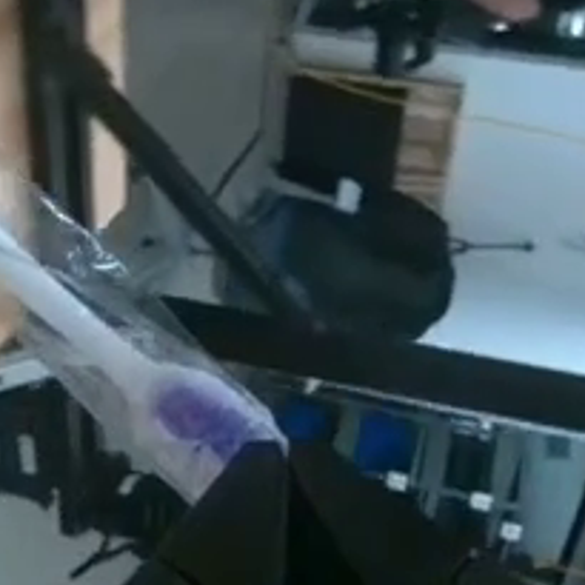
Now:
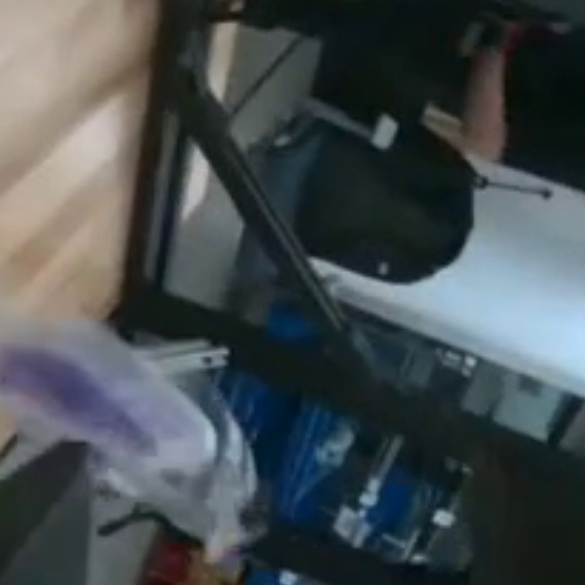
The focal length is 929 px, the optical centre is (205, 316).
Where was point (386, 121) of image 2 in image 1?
[347, 184]
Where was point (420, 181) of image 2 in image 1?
[393, 238]
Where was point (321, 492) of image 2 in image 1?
out of view
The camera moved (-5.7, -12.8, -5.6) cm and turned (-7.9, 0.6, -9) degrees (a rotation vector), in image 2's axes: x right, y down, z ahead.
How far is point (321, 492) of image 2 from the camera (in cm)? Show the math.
Same point in image 1: out of view, so can't triangulate
Depth ~ 522.0 cm
